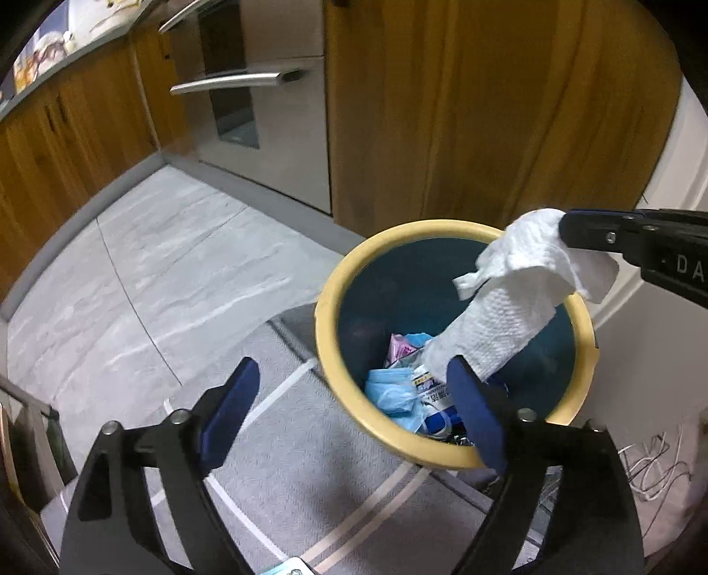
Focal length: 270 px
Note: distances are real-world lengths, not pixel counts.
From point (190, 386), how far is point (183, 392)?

Approximately 10 mm.

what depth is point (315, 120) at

Estimated at 384 mm.

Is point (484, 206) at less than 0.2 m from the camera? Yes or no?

No.

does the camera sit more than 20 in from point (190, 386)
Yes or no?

No.

